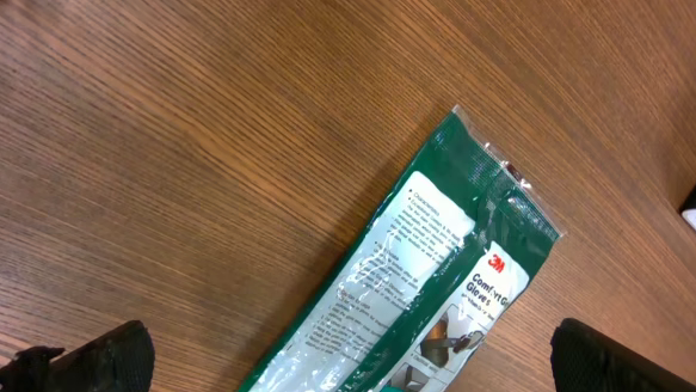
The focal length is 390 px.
[INFO] the surface at (x=630, y=149) distance from the surface at (x=192, y=212): 12 inches
[INFO] the surface at (x=141, y=295) camera distance: 8 inches
[INFO] closer to camera (the surface at (x=192, y=212) vs the surface at (x=635, y=365)): The surface at (x=635, y=365)
[INFO] distance from camera to the surface at (x=531, y=91): 10 inches
[INFO] the surface at (x=137, y=389) vs the surface at (x=143, y=262) farther: The surface at (x=143, y=262)
